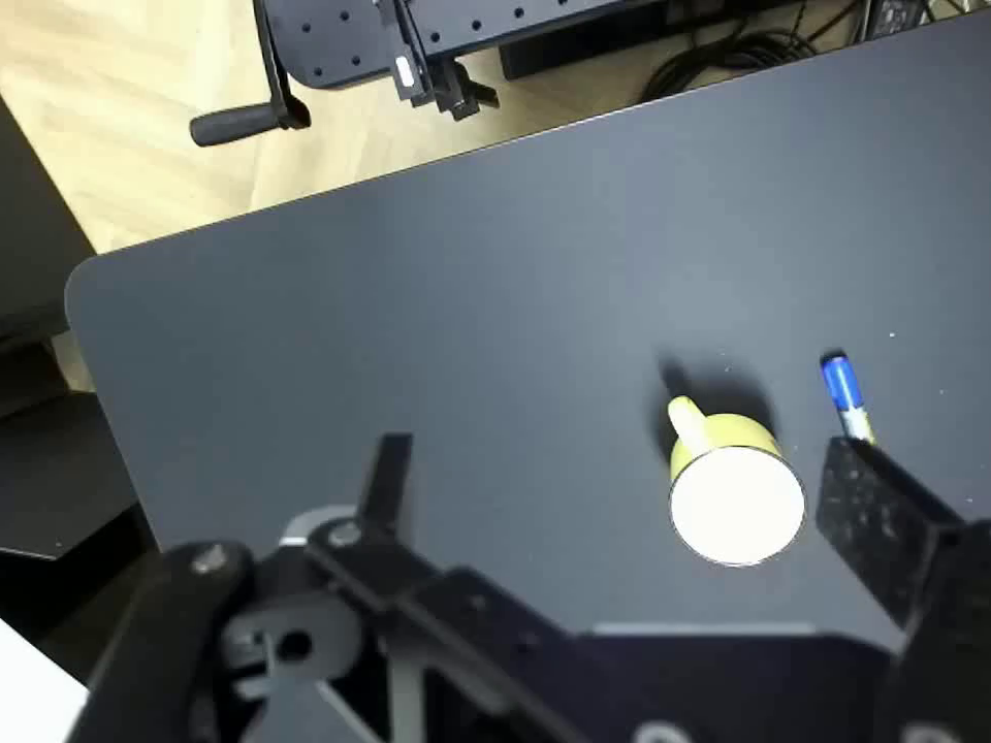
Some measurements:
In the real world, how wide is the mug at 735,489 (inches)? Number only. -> 3.4
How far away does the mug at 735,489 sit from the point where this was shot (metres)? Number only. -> 0.536
